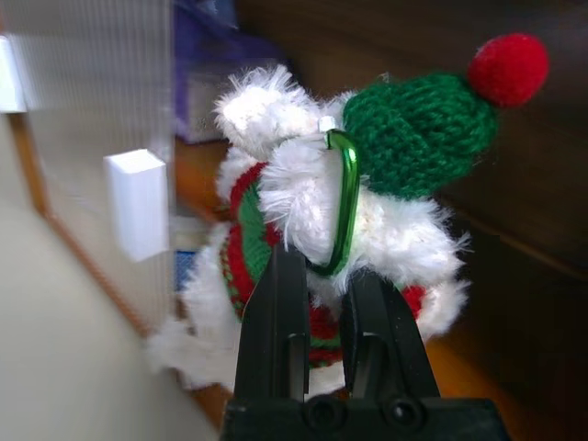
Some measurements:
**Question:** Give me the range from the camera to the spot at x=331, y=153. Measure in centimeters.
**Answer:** 9.3 cm.

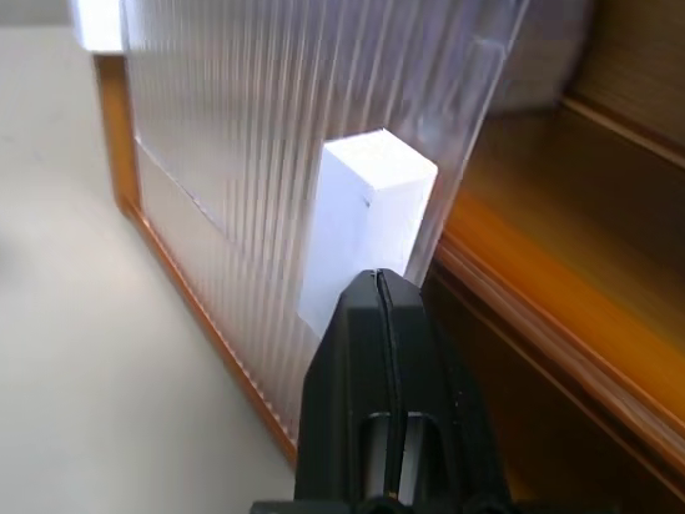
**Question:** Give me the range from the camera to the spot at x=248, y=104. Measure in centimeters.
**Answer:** 15.6 cm.

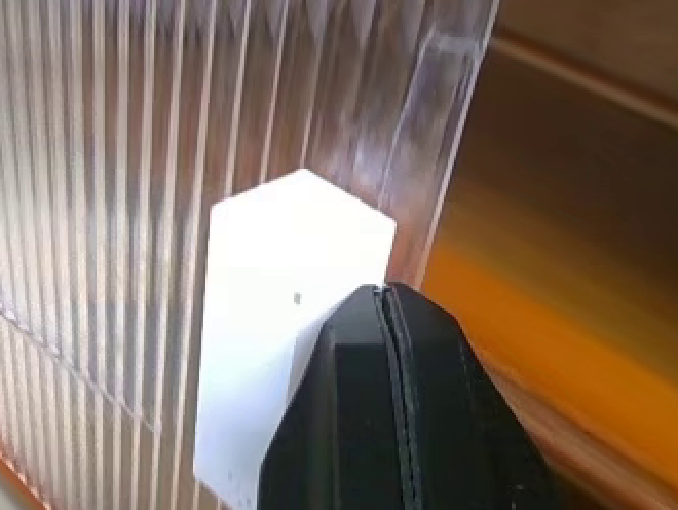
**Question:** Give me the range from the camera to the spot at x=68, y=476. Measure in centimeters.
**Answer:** 25.9 cm.

